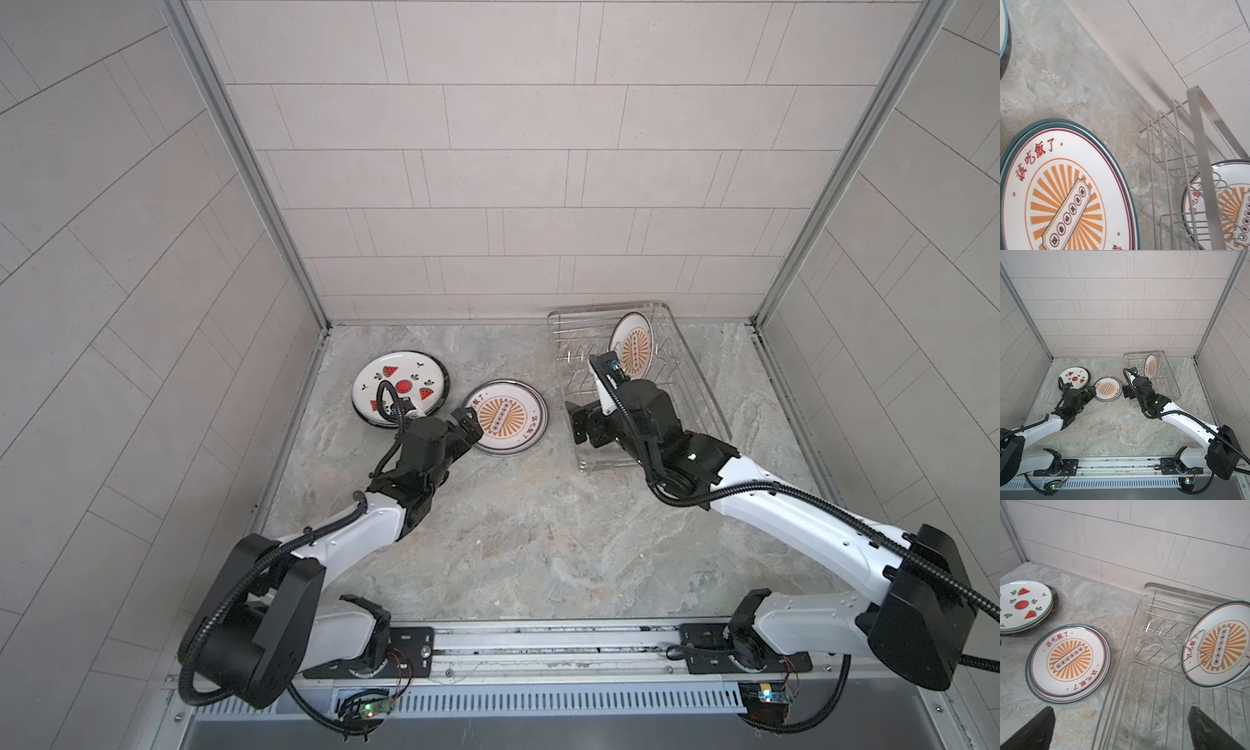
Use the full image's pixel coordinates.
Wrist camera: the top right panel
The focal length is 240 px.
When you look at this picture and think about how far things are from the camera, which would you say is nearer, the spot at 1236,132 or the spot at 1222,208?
The spot at 1222,208.
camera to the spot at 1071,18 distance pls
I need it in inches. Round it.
About 16 in.
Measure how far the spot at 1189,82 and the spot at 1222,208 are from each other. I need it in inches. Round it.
About 9 in.
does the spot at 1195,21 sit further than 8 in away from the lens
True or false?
True.
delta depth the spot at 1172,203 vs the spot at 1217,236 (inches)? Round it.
About 8 in.
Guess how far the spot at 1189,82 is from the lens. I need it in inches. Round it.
About 22 in.
